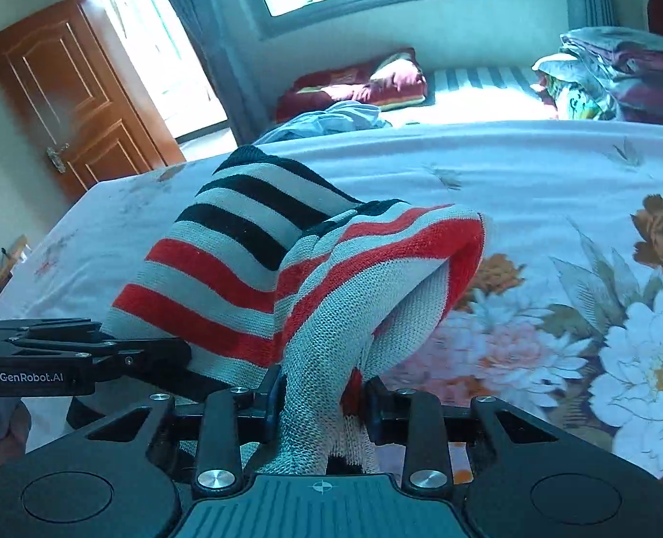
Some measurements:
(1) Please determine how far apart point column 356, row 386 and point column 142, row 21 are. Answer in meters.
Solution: About 4.62 m.
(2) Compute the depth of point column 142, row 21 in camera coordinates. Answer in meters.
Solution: About 2.99 m.
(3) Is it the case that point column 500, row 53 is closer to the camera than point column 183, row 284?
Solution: No.
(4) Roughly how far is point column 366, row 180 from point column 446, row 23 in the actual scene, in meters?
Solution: About 1.52 m.
